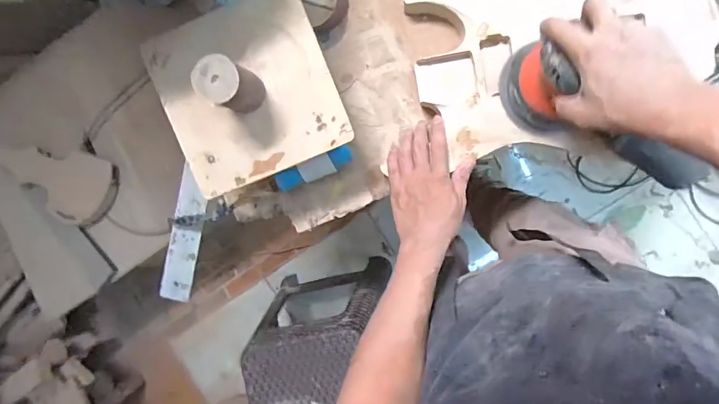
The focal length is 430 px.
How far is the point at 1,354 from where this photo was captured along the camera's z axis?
3.722ft

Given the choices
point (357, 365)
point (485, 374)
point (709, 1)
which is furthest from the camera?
point (709, 1)

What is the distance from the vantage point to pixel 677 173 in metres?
0.475

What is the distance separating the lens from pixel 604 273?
413 mm

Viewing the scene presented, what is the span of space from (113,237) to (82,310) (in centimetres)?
41.5

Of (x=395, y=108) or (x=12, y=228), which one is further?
(x=12, y=228)

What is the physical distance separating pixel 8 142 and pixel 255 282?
29.69 inches

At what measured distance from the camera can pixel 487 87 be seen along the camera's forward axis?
56.3cm

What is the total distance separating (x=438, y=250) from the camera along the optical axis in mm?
516

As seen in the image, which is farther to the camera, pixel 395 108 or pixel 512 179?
pixel 512 179

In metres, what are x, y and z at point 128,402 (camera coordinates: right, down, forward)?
(-0.757, 0.658, 1.451)

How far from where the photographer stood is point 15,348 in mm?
1175

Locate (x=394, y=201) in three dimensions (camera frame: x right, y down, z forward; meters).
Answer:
(0.047, -0.001, 0.568)

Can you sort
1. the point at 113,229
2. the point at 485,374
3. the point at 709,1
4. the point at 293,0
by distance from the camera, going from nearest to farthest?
the point at 485,374 < the point at 293,0 < the point at 709,1 < the point at 113,229

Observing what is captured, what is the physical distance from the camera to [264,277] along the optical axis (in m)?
1.425

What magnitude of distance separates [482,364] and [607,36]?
313 millimetres

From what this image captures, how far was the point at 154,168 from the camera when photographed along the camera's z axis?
3.680ft

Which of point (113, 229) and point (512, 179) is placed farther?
point (512, 179)

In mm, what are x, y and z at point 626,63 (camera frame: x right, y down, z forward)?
(236, -122, 365)

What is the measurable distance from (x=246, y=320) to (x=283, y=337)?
1.861 ft

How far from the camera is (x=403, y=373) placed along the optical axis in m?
0.401

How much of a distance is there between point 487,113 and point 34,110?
1.119 metres

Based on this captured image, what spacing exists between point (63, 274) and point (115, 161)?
37.5 cm
